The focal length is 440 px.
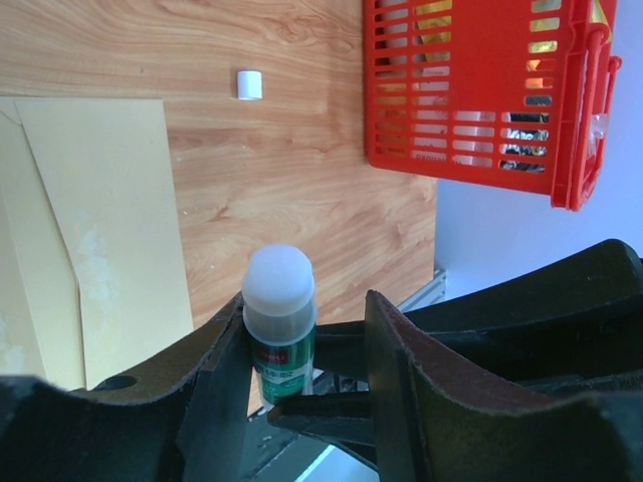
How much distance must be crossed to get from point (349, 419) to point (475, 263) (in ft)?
2.49

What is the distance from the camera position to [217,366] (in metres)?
0.08

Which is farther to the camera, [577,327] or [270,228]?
[270,228]

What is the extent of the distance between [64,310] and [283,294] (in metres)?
0.22

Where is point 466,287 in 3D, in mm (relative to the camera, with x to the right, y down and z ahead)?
(287, 92, 862)

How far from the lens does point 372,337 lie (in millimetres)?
121

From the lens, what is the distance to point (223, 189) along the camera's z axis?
36.3 cm

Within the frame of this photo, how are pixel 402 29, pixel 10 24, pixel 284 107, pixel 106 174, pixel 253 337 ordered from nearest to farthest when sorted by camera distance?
1. pixel 253 337
2. pixel 10 24
3. pixel 106 174
4. pixel 284 107
5. pixel 402 29

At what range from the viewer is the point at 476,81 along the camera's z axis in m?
0.44

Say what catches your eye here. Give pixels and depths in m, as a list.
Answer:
- small white cap [250,82]: 0.354 m
- green-labelled glue stick [279,321]: 0.109 m

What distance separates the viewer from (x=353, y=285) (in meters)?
0.57

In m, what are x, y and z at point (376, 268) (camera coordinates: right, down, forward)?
(0.077, 0.039, 0.617)

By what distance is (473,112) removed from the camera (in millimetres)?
445

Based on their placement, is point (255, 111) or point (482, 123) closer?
point (255, 111)

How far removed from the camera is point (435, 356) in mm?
89

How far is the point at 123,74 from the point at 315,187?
235 mm

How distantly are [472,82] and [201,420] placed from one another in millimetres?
450

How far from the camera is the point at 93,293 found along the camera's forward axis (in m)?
0.28
